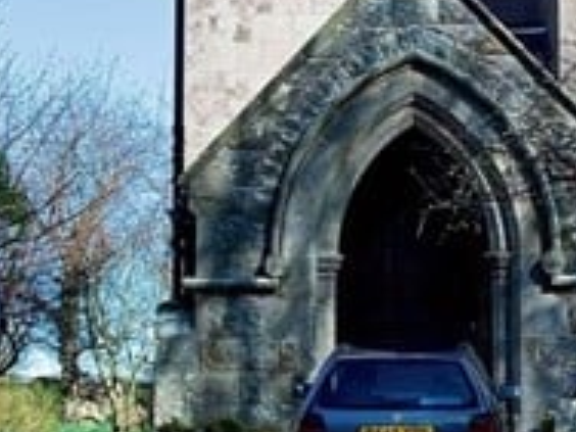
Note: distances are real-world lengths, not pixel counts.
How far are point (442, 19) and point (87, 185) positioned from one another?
96.6 feet

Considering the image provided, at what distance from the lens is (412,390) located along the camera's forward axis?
44.3ft

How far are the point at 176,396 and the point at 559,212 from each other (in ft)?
13.2

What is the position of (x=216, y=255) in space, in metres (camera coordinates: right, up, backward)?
(-0.68, -0.38, -17.39)

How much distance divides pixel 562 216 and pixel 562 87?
1.25 meters

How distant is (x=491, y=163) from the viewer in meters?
17.4

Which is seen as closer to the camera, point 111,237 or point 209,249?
point 209,249

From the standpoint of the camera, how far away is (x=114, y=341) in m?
42.8

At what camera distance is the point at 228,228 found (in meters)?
17.4

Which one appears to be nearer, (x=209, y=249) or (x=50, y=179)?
(x=209, y=249)

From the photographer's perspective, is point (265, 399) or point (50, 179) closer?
point (265, 399)

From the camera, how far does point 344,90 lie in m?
17.5

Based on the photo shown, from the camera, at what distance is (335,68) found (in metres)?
17.6

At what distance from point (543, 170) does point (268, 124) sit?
275cm

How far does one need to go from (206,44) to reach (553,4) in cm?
436

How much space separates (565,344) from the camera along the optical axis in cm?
1708

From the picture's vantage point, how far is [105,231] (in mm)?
44346

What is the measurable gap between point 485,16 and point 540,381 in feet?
11.6

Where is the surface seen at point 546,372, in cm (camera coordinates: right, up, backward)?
(247, -150, -1714)

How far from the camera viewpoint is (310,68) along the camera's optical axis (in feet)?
57.8

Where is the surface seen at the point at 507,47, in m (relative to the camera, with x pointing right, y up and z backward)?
(2.11, 1.63, -17.29)
